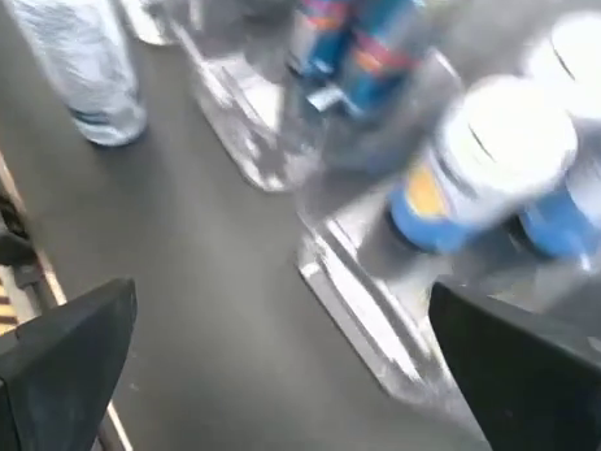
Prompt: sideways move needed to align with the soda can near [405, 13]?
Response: right: 91mm

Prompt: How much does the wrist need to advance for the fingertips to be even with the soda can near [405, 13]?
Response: ~199mm

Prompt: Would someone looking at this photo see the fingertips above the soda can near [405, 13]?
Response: no

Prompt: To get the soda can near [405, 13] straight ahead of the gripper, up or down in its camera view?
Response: up

